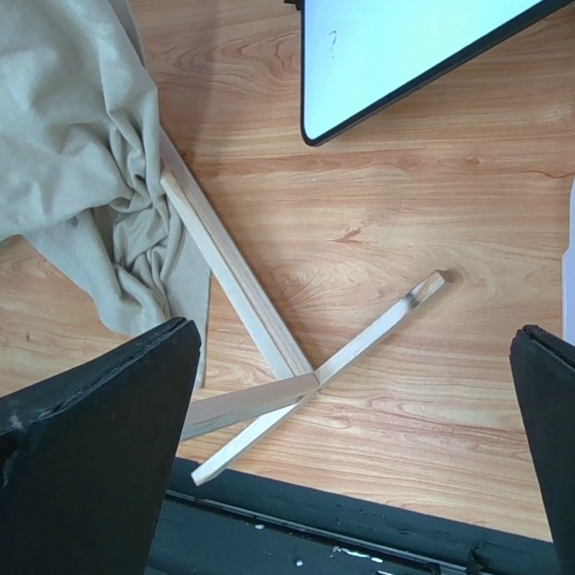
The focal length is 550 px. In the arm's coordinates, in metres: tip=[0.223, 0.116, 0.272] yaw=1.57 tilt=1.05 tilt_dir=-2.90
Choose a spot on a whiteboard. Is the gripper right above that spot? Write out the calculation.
Whiteboard: at (391, 17)
Going straight down, the gripper lands at: (501, 335)
Offset right in the image: about -0.041 m
Offset up in the image: about 0.194 m
Image right, in the arm's axes = (cos(yaw), sin(yaw)) = (cos(1.57), sin(1.57)) = (0.001, 1.000)
Image up, in the arm's axes = (-sin(yaw), cos(yaw)) = (-1.000, 0.001)
Move = offset right * image right + offset up * image up = -0.041 * (0.001, 1.000) + 0.194 * (-1.000, 0.001) = (-0.194, -0.041) m
Target = tip + move = (0.223, 0.116) + (-0.194, -0.041) = (0.029, 0.075) m
Distance to move = sqrt((-0.194)^2 + (-0.041)^2) = 0.198 m
Lined up (within 0.02 m)? 0.198 >= 0.02, so no
